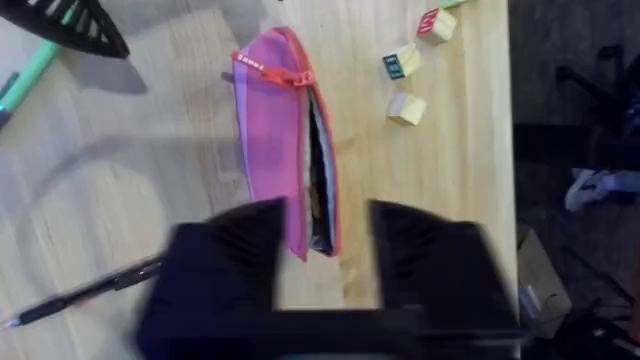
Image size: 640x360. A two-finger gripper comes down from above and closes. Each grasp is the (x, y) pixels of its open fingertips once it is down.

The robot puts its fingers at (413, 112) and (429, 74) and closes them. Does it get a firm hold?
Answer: No

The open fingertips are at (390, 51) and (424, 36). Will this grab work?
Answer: No

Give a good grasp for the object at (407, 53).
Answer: [[391, 84], [405, 42]]

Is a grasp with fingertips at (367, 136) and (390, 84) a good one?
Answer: No

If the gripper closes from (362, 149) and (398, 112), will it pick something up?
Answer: No

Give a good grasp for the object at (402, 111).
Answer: [[382, 127], [417, 90]]

